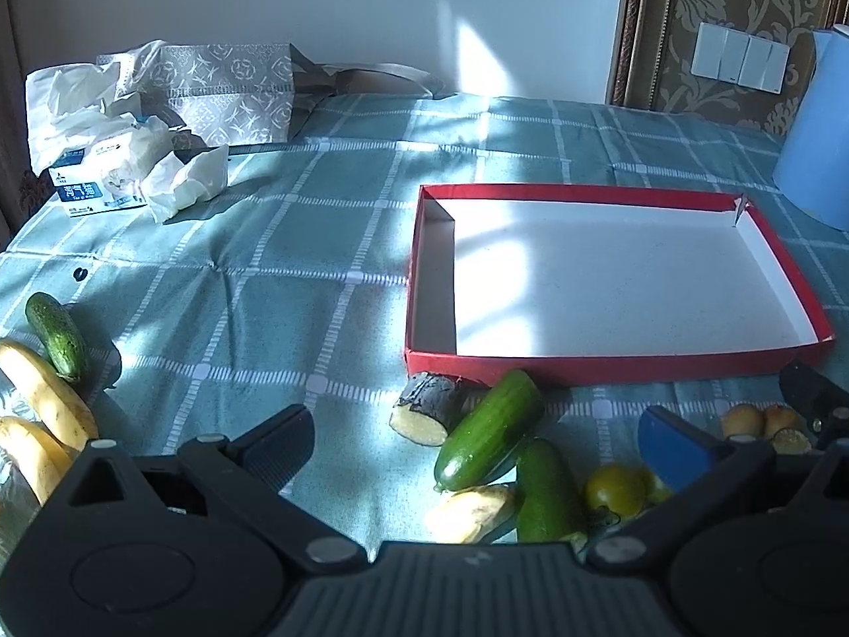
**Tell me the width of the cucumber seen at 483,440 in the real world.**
3.1cm

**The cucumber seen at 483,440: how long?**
7.8cm

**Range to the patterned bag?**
49.9cm

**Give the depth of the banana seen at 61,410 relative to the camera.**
22.4cm

